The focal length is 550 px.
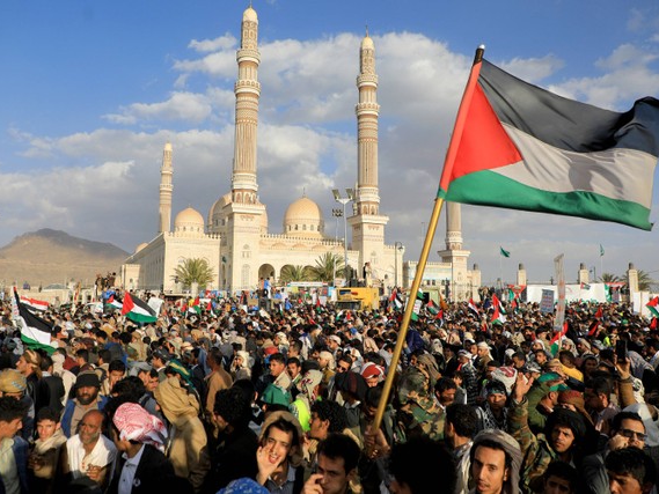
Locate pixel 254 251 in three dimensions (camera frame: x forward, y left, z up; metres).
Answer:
(51.72, 7.00, -0.43)

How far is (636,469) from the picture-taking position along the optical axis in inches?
98.7

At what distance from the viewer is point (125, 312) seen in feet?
39.9

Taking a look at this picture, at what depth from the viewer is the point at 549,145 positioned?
12.3 feet

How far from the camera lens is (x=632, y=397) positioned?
14.7ft

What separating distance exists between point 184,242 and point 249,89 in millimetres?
15958

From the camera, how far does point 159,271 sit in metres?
56.8

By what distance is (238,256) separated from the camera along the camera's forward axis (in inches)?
2008

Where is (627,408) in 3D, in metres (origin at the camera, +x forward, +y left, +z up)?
(3.89, -2.13, -1.16)

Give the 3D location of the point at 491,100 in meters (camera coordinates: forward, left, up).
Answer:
(3.70, -1.09, 0.99)

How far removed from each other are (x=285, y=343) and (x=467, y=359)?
373cm

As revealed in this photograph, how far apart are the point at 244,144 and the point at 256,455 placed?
46873mm

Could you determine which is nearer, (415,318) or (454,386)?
(454,386)

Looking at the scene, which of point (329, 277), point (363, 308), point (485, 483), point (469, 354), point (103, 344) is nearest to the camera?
point (485, 483)

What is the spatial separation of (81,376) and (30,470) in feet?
3.61

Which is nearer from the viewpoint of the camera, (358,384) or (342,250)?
(358,384)

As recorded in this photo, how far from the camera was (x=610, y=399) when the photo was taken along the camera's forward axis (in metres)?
4.63

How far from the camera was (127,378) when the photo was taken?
4853 millimetres

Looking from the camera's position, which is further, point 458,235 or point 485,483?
point 458,235

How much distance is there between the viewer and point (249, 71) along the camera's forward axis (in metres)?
48.8

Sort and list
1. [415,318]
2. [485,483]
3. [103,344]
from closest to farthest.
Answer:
[485,483] → [103,344] → [415,318]

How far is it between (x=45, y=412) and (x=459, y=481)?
106 inches

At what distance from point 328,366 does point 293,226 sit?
58349 millimetres
